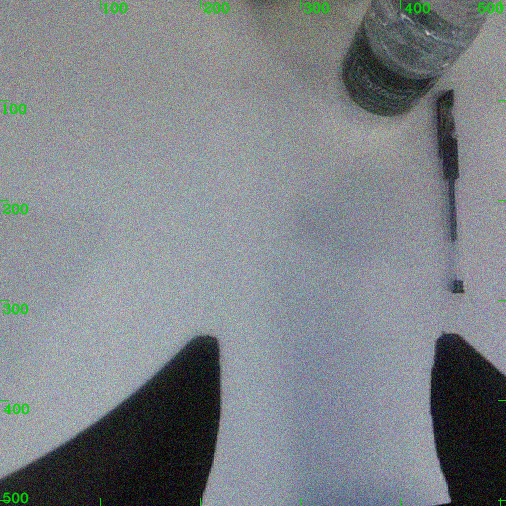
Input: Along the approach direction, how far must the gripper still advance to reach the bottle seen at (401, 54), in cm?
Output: 20.3
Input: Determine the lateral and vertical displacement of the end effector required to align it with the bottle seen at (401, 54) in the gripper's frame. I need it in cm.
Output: 4.3 right, then 6.3 up
